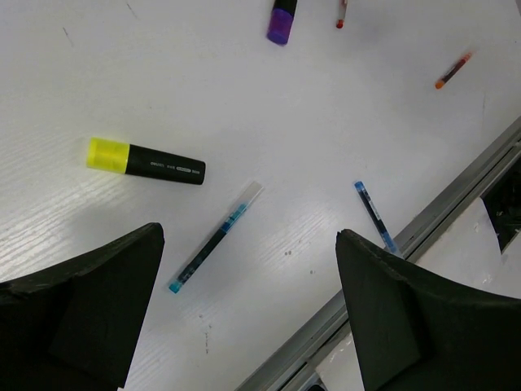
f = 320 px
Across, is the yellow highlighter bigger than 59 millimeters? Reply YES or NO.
NO.
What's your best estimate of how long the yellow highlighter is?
103 millimeters.
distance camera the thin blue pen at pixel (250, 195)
350 millimeters.
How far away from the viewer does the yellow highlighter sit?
277 millimeters.
